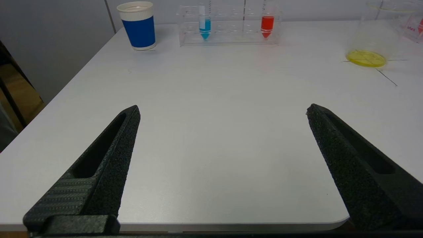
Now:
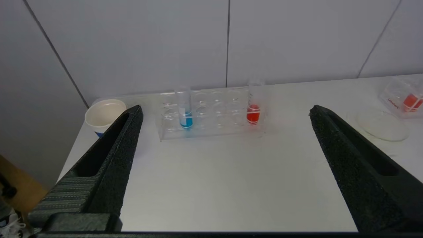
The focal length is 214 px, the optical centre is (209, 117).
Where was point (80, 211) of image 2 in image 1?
on the gripper
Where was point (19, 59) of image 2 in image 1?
out of view
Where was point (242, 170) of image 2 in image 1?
[255, 60]
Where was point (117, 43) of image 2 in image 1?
out of view
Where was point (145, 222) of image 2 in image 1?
[161, 84]
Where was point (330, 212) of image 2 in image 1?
[342, 85]
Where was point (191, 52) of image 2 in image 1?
out of view
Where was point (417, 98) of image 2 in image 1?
out of view
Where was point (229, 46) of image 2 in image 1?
out of view
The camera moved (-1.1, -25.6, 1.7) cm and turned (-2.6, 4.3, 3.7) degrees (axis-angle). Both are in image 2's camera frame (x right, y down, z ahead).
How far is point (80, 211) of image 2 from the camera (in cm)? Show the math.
In image 1: it moves with the camera, so can't triangulate
Depth ≈ 6.3 cm
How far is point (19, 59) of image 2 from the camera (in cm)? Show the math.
In image 1: out of view, so can't triangulate
Depth ≈ 51.3 cm
